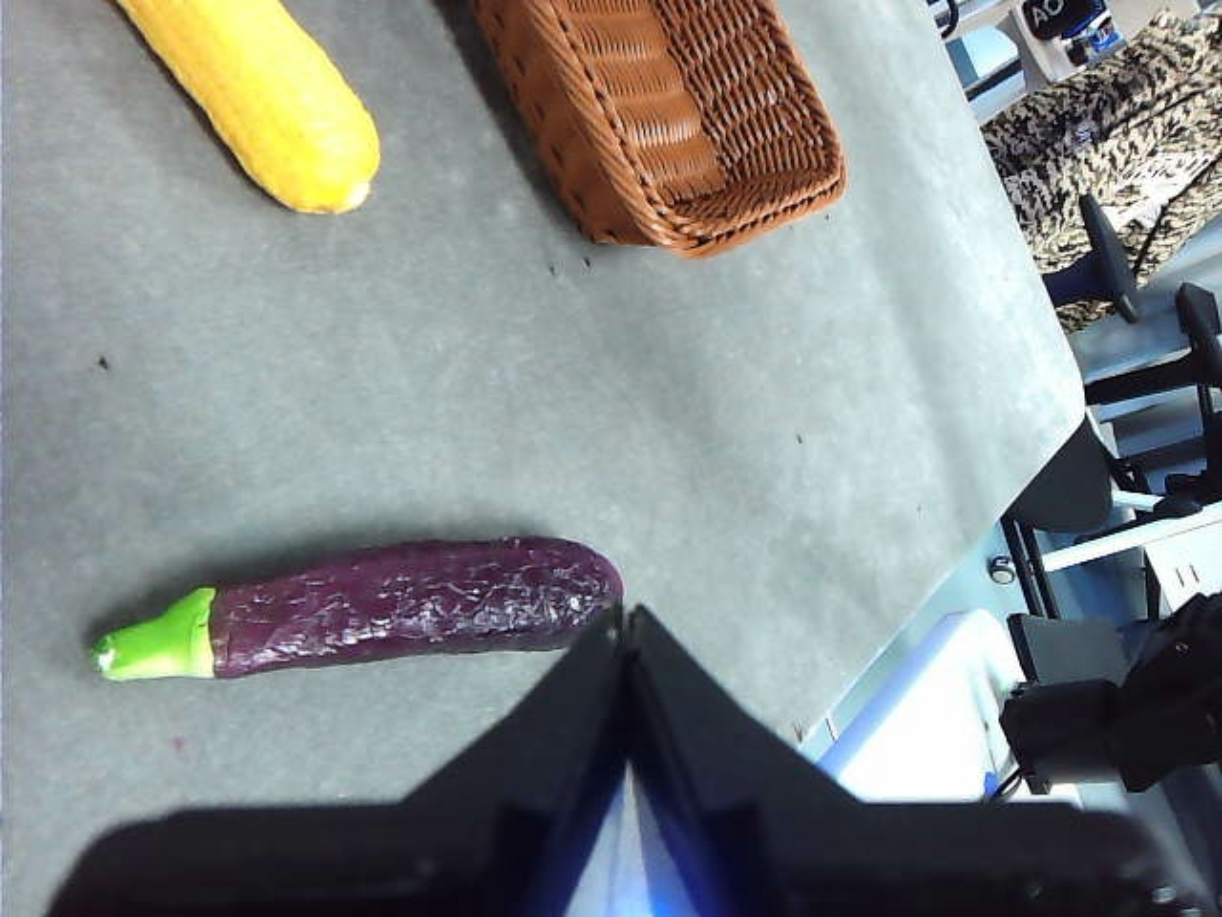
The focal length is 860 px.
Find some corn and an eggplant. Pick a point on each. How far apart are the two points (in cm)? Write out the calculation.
Corn: at (270, 98), depth ≈ 27.6 cm
Eggplant: at (411, 604), depth ≈ 26.1 cm
Difference in the image plane ≈ 16.5 cm
Depth difference = 27.6 − 26.1 = 1.5 cm
Total distance = √(difference in the image plane² + depth difference²) = √(16.5² + 1.5²) = 16.6 cm
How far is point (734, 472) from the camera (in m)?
0.444
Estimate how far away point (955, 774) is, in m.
0.510
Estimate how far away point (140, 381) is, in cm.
26.0
